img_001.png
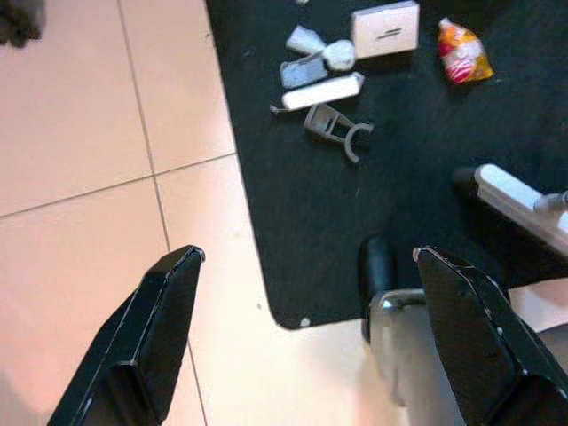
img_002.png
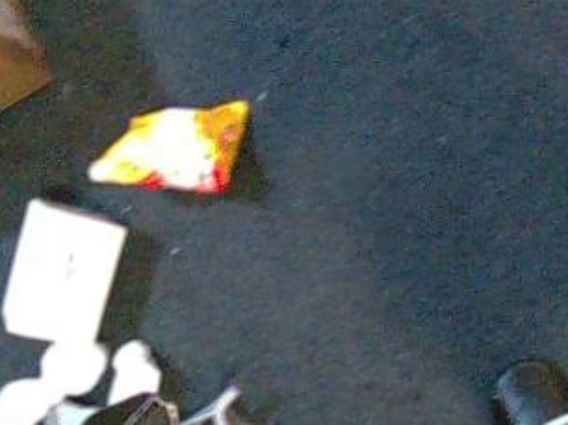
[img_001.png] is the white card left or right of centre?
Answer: right
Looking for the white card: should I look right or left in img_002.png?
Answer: left
